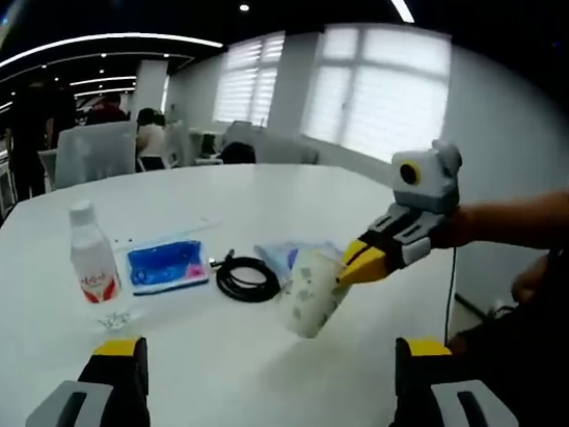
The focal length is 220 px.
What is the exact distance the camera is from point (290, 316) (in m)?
0.196

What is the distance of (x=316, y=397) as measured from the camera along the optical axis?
0.193 m

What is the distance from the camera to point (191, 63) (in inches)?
186.40

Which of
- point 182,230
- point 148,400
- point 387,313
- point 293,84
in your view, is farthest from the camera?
point 293,84

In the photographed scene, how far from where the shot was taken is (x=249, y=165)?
3.630 feet

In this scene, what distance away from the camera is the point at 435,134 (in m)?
1.691

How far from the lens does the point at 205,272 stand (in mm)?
360

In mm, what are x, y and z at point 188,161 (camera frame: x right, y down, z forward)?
(-1091, -612, 2314)

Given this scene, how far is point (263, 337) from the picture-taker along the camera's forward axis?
26.9 cm

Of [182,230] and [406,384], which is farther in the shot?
[182,230]

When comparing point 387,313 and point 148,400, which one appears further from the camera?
point 387,313

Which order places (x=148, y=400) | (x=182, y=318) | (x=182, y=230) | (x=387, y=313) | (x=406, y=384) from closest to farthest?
(x=406, y=384) → (x=148, y=400) → (x=182, y=318) → (x=387, y=313) → (x=182, y=230)

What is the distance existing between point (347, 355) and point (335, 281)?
0.155 m

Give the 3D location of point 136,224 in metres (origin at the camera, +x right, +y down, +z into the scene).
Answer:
(-0.370, 0.020, 0.463)

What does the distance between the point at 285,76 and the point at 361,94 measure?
1.350 m

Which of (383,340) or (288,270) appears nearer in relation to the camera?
(383,340)

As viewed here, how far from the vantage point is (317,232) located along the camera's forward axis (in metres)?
0.561

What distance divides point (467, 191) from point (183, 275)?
2.240m

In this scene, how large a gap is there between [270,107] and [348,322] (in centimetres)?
348.5

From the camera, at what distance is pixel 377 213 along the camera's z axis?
779 millimetres

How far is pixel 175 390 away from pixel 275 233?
401 mm

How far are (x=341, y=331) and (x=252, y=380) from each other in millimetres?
153

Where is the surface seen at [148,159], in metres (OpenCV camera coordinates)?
(-1.614, -0.685, 2.239)
